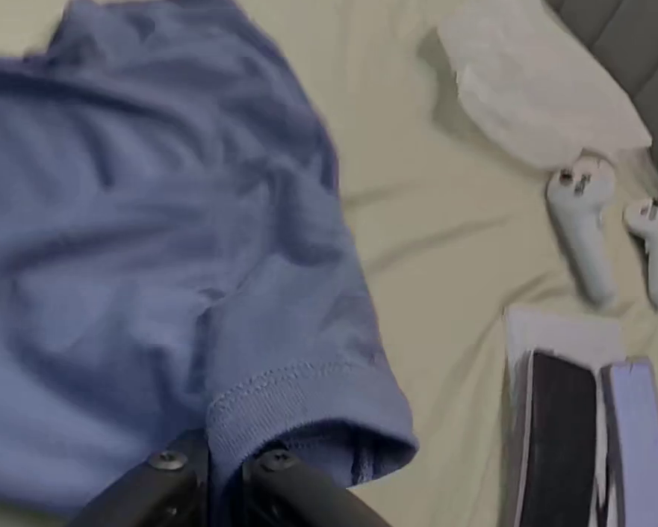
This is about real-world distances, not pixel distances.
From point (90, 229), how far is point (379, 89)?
0.892ft

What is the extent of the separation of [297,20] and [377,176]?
201 millimetres

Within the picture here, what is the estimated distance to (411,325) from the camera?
9.66 inches

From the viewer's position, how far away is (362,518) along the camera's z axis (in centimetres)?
6.8

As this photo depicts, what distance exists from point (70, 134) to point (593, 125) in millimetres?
474

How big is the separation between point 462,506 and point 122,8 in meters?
0.423

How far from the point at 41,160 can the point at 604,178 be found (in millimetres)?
439

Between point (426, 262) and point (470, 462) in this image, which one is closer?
point (470, 462)

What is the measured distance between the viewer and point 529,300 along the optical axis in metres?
0.294

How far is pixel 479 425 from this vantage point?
229 millimetres

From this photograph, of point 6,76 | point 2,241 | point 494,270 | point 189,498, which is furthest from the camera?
point 494,270

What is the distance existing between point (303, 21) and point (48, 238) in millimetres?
325

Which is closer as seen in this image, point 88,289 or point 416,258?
point 88,289

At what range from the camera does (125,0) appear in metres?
0.311

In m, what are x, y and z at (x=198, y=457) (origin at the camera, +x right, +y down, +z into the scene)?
(-0.028, 0.045, 0.087)

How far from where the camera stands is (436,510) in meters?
0.196

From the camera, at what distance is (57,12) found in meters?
0.278

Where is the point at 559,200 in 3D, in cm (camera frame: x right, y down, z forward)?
(21.2, -5.4, 35.4)

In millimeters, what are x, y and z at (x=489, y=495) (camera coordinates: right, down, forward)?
(96, 128, 210)

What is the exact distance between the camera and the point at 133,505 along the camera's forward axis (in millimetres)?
64

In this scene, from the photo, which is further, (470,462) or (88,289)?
(470,462)

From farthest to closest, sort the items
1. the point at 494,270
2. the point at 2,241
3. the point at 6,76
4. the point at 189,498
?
1. the point at 494,270
2. the point at 6,76
3. the point at 2,241
4. the point at 189,498

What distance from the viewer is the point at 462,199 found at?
31.8 centimetres
